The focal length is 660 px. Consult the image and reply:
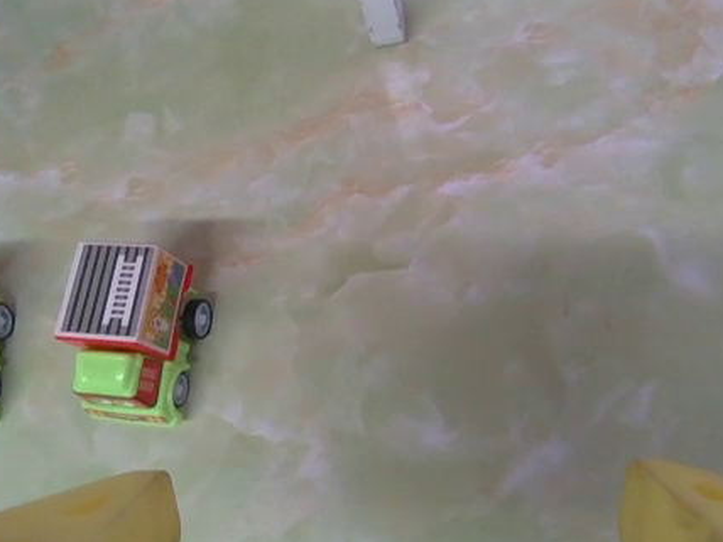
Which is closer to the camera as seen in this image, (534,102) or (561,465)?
(561,465)

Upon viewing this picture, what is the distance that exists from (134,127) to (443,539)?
18.2 cm

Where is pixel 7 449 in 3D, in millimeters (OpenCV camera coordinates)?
(-114, 58, 218)

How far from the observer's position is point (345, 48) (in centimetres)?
24.3

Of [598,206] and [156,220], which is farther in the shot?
[156,220]

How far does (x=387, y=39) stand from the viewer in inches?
9.22

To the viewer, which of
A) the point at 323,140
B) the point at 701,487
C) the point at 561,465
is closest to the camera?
the point at 701,487

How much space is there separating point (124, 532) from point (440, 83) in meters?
0.188

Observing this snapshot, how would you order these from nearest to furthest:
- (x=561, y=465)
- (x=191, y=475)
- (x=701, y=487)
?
(x=701, y=487), (x=561, y=465), (x=191, y=475)

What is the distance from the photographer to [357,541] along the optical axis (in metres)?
0.187

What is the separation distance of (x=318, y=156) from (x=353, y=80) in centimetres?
3.3

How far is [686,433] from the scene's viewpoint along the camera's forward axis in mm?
178

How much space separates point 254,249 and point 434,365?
7.3 cm

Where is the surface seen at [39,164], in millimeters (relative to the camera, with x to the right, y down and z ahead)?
(-123, -41, 254)

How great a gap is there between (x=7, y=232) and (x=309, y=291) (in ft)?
0.396

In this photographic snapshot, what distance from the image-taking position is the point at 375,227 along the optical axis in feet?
0.713

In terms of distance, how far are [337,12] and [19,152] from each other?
13.5 centimetres

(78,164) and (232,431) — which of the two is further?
(78,164)

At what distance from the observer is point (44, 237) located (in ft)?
0.797

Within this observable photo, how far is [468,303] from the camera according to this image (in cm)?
20.3

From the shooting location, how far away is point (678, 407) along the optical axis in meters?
0.181

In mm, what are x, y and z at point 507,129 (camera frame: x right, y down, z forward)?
(49, -48, 219)

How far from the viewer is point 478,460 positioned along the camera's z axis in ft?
0.615
